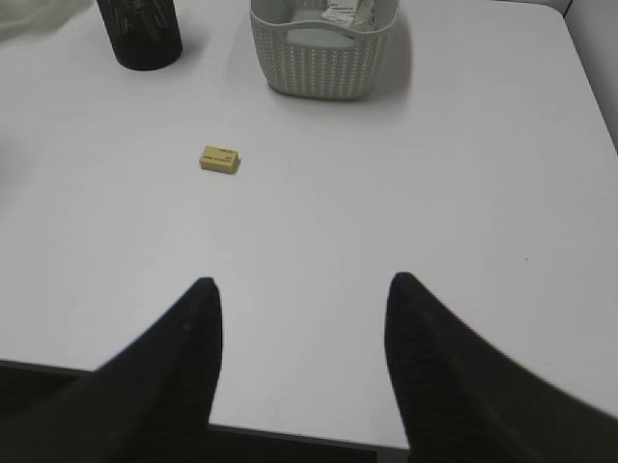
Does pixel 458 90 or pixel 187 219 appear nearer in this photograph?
pixel 187 219

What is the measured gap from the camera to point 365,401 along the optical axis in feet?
1.048

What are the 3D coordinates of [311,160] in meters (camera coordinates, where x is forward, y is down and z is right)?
(0.457, -0.052, 0.000)

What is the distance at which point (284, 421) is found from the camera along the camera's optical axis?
31.2cm

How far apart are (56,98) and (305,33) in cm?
27.4

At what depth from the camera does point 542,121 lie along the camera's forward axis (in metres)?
0.493

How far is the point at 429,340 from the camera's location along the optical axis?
8.9 cm

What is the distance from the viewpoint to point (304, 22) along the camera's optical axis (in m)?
0.437

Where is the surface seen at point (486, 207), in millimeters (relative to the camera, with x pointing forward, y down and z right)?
(423, -5, 156)

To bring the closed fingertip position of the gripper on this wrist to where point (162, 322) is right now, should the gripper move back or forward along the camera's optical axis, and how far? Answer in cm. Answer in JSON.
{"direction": "back", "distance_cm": 2.7}

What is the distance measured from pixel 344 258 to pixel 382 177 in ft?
0.327

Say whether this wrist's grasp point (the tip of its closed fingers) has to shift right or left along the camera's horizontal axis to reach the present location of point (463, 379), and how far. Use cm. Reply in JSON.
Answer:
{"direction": "right", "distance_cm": 2.5}

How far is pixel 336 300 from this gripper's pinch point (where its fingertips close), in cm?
24.8

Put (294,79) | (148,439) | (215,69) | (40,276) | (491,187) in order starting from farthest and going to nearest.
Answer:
(215,69) → (294,79) → (491,187) → (40,276) → (148,439)

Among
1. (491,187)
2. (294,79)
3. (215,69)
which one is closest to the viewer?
(491,187)

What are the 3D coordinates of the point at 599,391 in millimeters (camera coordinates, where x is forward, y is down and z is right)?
(326, 121, 197)

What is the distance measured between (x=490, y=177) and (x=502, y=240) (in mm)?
73

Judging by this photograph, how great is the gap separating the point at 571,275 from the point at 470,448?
36.4 centimetres

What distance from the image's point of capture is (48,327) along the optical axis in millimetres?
349

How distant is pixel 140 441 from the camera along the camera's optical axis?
2.56 inches

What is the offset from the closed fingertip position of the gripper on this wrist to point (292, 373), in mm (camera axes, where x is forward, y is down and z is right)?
(209, 86, -12)

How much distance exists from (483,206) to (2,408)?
0.399 metres

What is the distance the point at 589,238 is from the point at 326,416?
26.7cm

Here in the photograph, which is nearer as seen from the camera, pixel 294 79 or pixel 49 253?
pixel 49 253

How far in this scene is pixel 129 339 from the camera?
345 mm

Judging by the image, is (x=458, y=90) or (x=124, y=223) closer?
(x=124, y=223)

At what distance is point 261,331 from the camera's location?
1.145 ft
